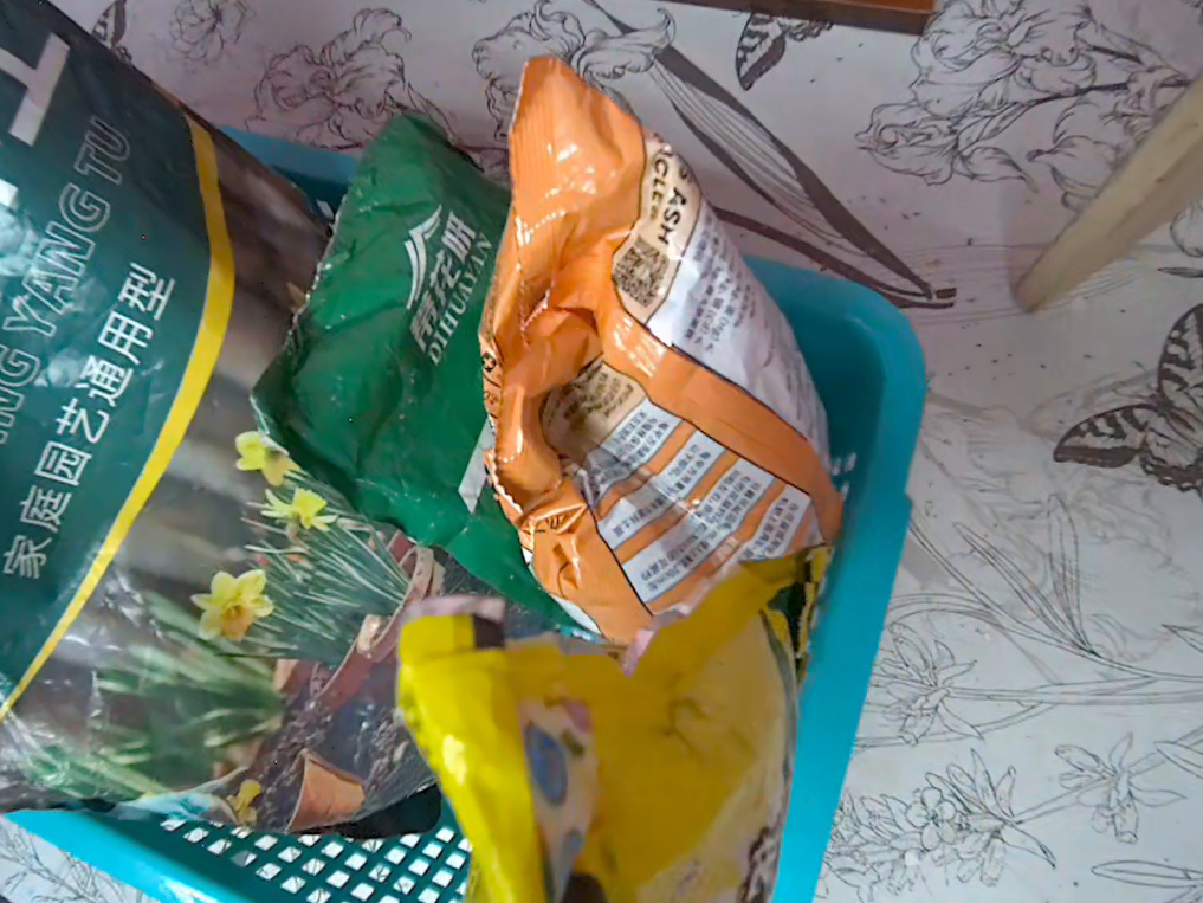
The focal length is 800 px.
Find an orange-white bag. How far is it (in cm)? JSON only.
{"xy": [659, 456], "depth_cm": 22.1}
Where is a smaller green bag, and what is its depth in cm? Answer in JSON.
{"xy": [367, 397], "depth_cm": 23.1}
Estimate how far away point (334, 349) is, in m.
0.230
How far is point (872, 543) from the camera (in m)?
0.255
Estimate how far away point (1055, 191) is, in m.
0.371
